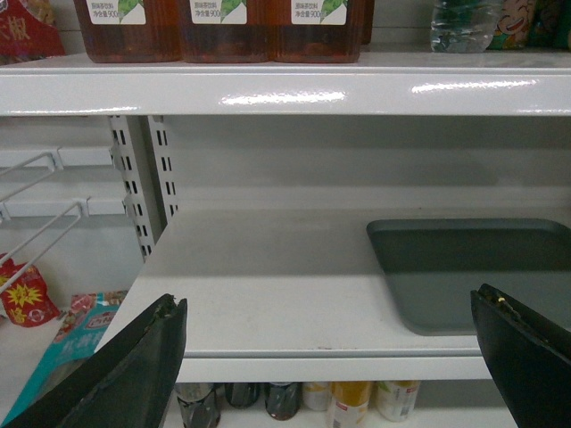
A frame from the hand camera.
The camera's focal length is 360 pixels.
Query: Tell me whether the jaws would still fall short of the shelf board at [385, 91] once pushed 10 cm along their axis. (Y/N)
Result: Y
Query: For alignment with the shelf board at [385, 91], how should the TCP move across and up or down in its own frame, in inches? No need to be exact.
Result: 2 right, 1 up
